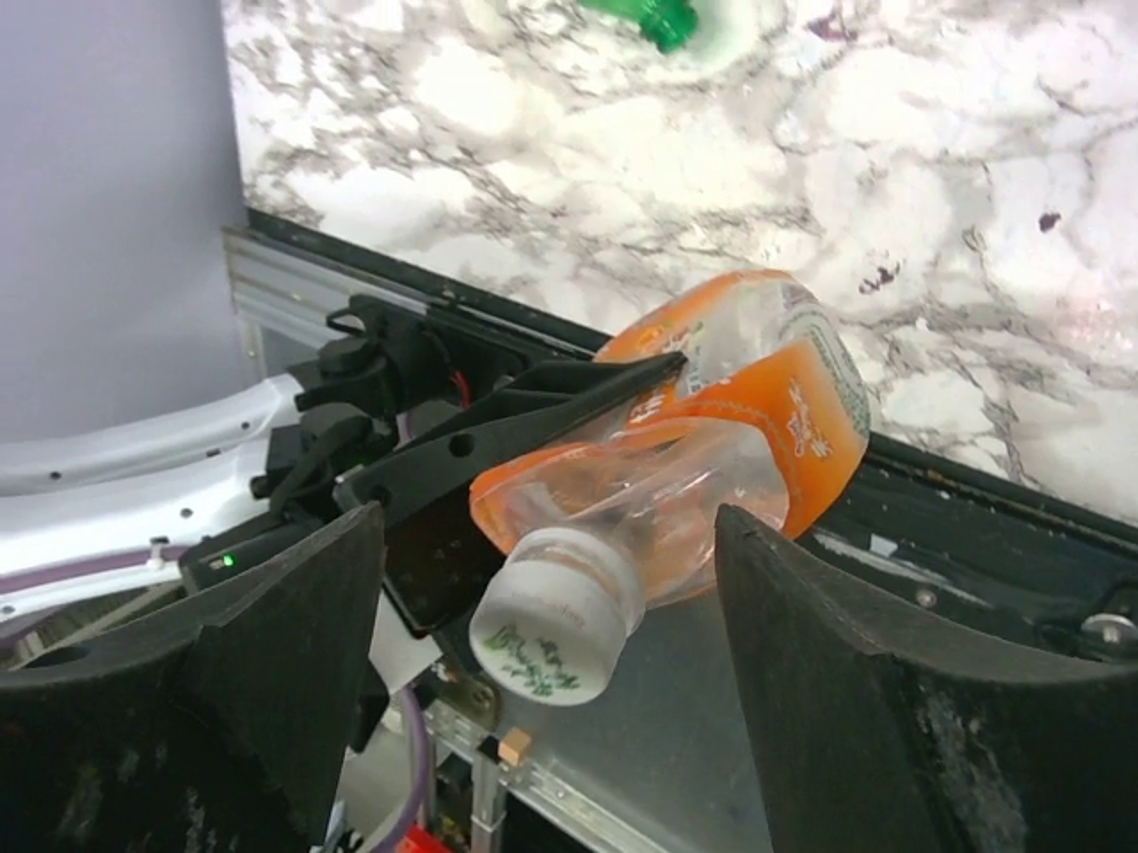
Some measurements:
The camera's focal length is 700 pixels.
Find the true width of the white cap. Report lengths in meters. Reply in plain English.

Around 0.028 m, I'd say.

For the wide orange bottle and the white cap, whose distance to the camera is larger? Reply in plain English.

My answer is the wide orange bottle.

